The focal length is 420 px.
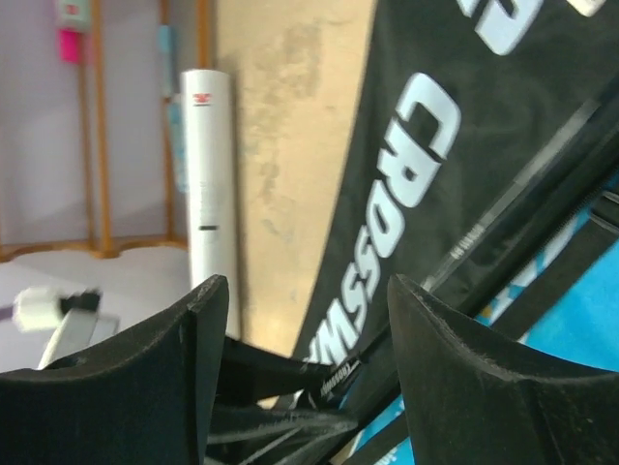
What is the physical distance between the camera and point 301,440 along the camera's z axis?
26.3cm

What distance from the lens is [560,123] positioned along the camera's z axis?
23.1cm

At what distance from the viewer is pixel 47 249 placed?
0.660m

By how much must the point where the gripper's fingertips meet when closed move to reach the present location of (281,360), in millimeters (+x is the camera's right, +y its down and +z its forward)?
(-17, 64, 117)

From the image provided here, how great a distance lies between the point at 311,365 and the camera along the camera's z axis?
270mm

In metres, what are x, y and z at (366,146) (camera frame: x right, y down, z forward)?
(0.047, -0.072, 0.354)

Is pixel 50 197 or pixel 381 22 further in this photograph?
pixel 50 197

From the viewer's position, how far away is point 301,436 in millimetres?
261

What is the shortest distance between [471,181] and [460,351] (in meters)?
0.222

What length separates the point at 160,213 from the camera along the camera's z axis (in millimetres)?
772

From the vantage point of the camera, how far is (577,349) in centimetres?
24.4

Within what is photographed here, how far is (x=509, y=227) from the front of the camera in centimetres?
26.7

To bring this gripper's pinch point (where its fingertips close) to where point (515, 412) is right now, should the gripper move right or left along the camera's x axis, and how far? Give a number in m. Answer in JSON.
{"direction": "right", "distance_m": 0.029}

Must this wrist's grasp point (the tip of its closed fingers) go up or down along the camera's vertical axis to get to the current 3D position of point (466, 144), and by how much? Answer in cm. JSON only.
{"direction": "up", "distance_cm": 7.6}

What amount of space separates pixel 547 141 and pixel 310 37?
29.0 centimetres

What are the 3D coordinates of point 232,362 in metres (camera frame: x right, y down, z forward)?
(-0.047, 0.080, 0.256)

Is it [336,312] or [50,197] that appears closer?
[336,312]

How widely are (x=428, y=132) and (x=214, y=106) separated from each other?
0.350 m

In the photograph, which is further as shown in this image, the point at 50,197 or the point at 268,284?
the point at 50,197

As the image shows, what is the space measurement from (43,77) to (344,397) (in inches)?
26.58

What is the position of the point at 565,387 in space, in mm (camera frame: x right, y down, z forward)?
(28, 17, 45)

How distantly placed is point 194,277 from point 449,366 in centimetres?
53.7

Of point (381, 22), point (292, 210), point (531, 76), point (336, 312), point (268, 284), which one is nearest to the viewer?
point (531, 76)

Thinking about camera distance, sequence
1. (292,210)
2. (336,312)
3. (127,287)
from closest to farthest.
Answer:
(336,312) → (292,210) → (127,287)

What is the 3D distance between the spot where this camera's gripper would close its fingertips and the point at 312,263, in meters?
0.318

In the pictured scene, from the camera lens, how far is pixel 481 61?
0.871 feet
